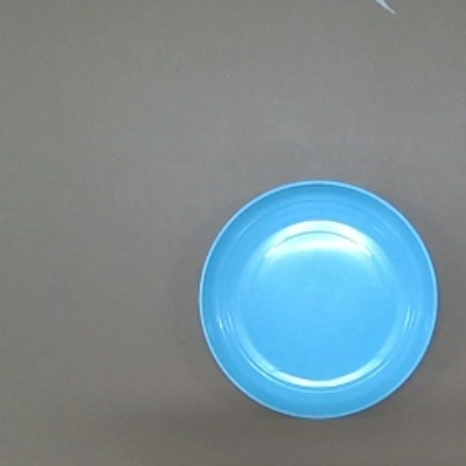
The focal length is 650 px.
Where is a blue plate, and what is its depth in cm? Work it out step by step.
Position in the image: (320, 277)
Endpoints: (200, 299), (436, 299)
Size in the image = 436 - 200 = 236 px
Physical size ≈ 19.7 cm
Distance from the camera = focal length × physical size / size in the image = 650 × 19.7 / 236 = 54.3 cm
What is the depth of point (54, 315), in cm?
56.3
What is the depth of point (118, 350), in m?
0.566
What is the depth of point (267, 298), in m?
0.554
